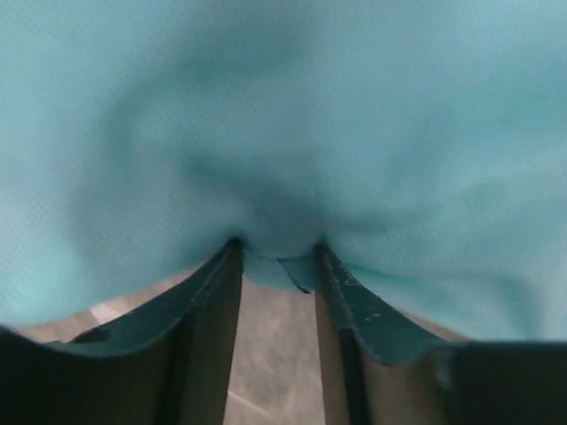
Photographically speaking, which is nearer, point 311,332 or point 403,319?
point 403,319

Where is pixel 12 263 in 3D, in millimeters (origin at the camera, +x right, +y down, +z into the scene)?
(-86, 16, 144)

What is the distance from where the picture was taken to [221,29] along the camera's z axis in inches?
4.85

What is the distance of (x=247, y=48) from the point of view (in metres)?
0.13

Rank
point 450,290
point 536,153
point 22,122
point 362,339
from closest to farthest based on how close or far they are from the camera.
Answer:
point 362,339 < point 22,122 < point 536,153 < point 450,290

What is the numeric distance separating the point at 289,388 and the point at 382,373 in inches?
6.09

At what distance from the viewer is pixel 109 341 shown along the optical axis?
0.07 m

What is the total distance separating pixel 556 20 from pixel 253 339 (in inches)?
5.86

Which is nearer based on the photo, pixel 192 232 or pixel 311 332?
pixel 192 232

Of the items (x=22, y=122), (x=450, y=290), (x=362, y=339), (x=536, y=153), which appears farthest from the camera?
(x=450, y=290)

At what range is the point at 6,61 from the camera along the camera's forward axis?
0.393 ft

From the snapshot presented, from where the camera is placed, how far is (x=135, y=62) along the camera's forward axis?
0.406 feet

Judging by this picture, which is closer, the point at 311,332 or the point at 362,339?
the point at 362,339

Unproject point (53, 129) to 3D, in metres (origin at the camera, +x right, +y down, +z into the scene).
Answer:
(-0.066, -0.024, 0.129)

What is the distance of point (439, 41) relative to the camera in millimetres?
133

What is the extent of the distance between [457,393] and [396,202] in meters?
0.12

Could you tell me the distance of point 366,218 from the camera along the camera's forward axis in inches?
6.03

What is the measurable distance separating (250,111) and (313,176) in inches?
1.13

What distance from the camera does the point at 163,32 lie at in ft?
0.40

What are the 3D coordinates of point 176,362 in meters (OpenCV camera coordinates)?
(-0.016, 0.022, 0.067)

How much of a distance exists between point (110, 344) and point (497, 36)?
135 mm

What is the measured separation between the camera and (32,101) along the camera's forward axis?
0.410 ft
